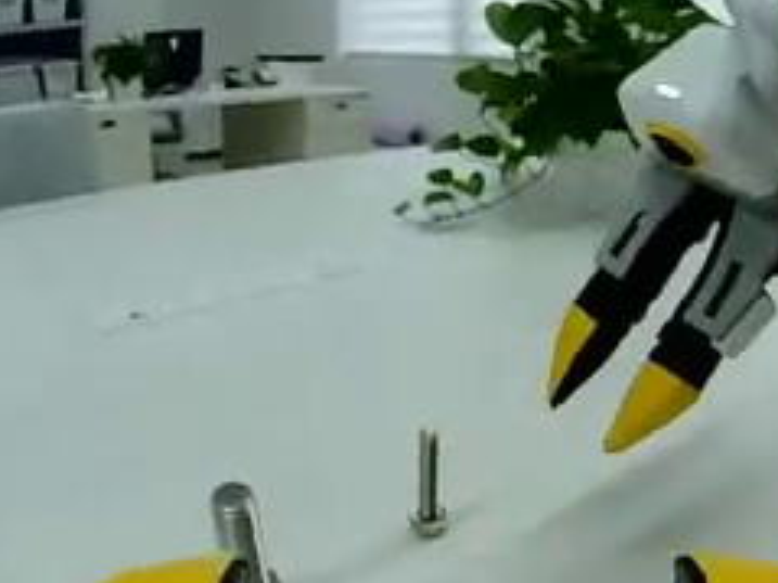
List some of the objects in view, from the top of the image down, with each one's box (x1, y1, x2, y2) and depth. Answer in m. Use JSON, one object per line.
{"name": "black computer monitor", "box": [143, 29, 205, 94], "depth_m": 3.527}
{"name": "white storage bin", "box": [39, 59, 78, 101], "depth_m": 4.525}

